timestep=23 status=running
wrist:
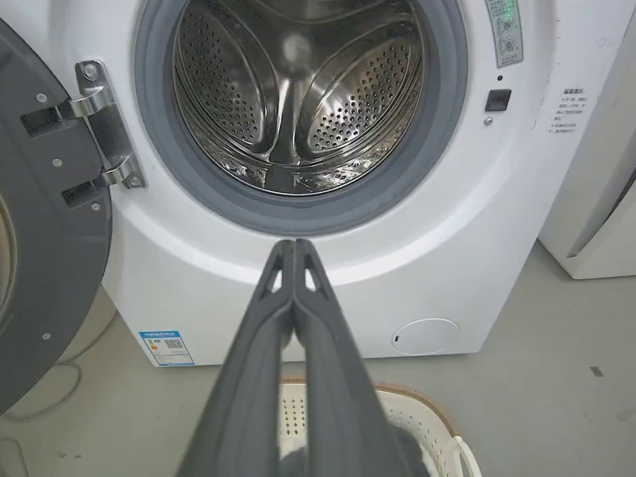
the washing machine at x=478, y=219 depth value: 16.6in.
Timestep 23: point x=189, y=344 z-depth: 22.4in.
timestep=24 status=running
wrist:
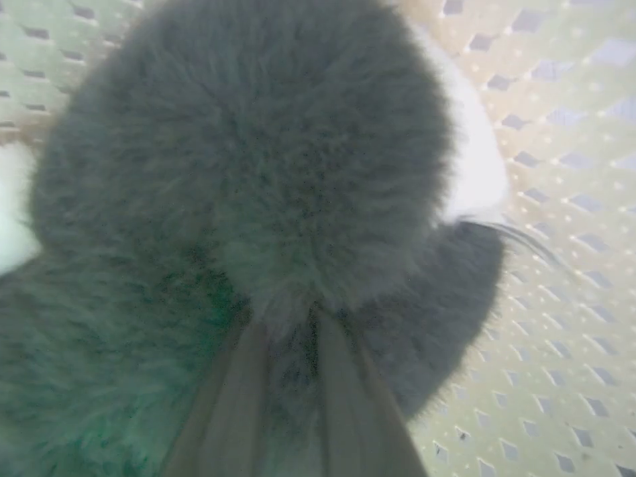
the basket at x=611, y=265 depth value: 3.9in.
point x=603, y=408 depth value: 4.4in.
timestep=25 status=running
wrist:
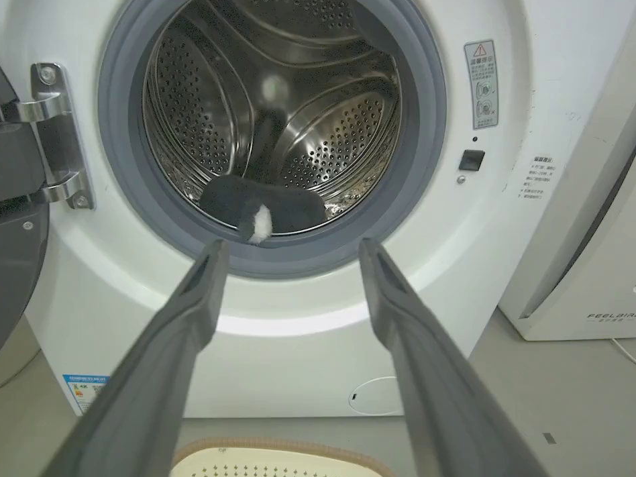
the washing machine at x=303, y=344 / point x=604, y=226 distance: 23.7in.
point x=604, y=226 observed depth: 24.3in.
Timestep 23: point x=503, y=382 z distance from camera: 24.1in.
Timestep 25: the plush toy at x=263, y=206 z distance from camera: 19.0in.
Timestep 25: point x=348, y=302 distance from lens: 17.6in.
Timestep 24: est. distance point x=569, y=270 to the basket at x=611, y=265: 0.6in.
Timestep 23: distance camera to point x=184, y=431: 21.6in.
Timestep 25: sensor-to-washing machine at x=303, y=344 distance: 18.1in.
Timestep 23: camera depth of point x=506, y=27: 12.0in.
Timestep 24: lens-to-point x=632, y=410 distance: 4.1in.
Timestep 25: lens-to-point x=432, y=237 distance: 16.0in.
